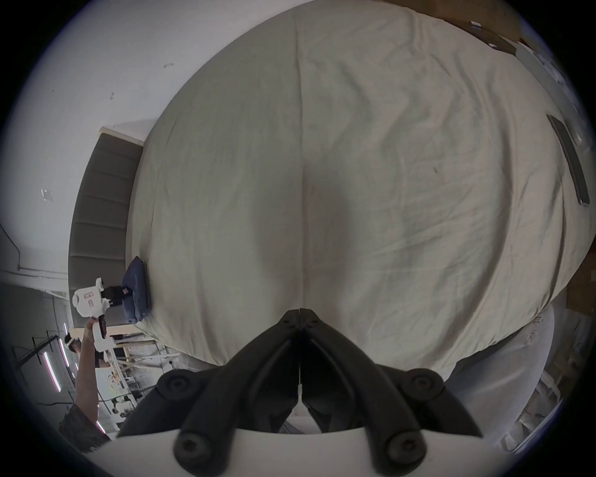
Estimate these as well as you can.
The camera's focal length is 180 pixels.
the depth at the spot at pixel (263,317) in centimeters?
~18.9 cm
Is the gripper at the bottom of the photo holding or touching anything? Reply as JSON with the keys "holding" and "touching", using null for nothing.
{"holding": null, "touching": null}
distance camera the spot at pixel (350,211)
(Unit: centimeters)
~15.7 cm
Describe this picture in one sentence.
A wide fisheye view looks over a black gripper at a bed with a wrinkled beige sheet and a dark padded headboard, while a person's arm holds up a white device at the lower left.
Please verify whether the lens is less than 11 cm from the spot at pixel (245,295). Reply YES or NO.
NO
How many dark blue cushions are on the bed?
There is one dark blue cushion on the bed.
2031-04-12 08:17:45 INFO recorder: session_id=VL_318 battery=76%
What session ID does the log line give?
The session ID is VL_318.
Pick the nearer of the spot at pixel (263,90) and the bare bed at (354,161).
The bare bed at (354,161)
